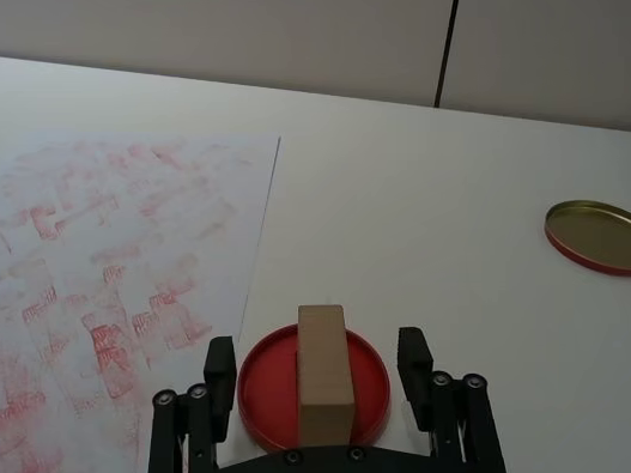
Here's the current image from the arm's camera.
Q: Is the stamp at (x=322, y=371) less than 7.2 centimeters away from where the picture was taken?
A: No.
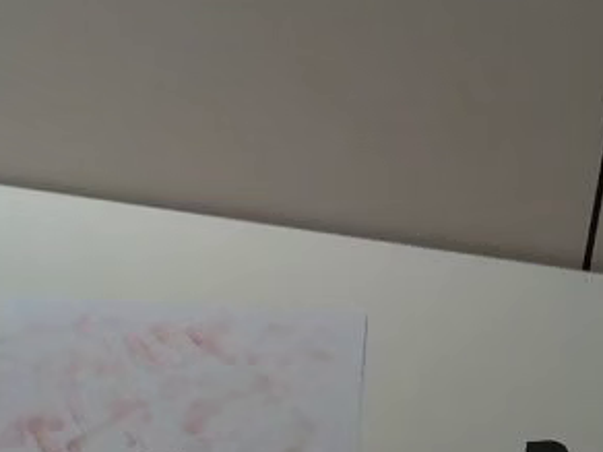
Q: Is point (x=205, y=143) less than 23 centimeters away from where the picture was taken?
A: No.
